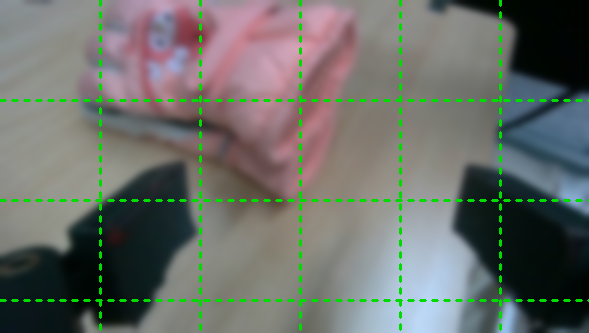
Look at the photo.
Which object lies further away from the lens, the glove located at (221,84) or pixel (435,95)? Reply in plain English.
That would be pixel (435,95).
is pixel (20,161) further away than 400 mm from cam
No.
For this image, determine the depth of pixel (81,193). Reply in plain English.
207 mm or so.
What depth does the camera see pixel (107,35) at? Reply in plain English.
Estimated at 204 mm.
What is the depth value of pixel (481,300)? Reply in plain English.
That's 181 mm.
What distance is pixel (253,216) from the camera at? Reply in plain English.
Looks like 203 mm.
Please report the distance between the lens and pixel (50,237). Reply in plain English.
188 mm from the camera.
